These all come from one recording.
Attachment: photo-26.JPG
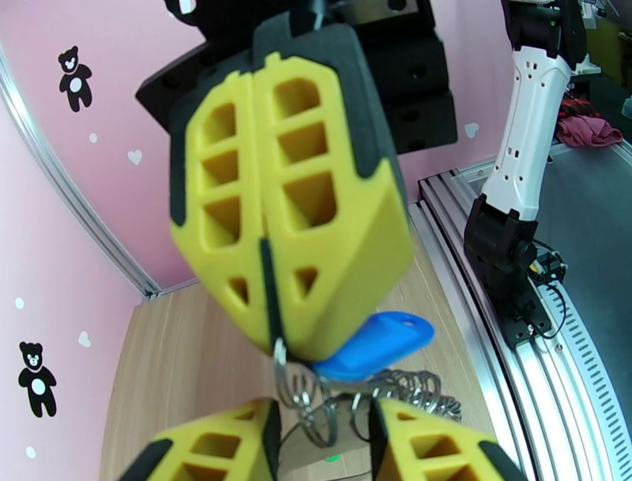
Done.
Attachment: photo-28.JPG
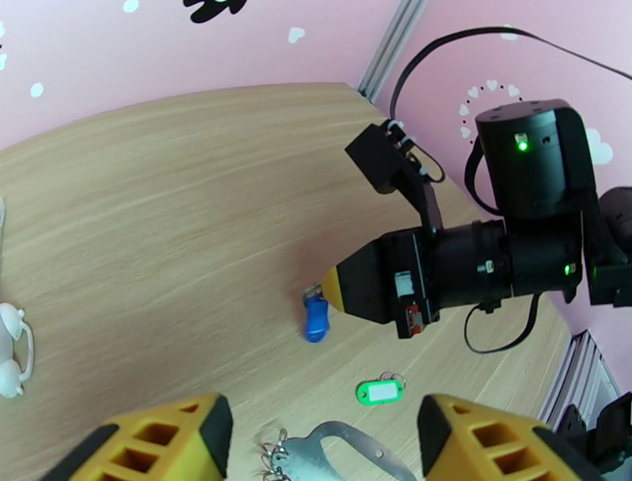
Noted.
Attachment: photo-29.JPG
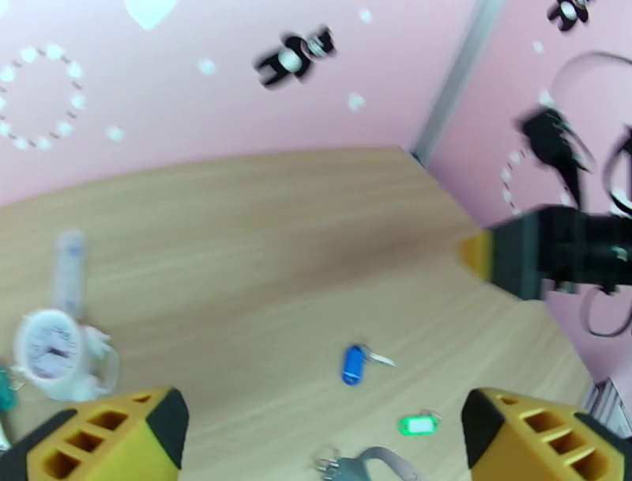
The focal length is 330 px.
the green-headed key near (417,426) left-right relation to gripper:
Right
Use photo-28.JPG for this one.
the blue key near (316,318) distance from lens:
290 millimetres
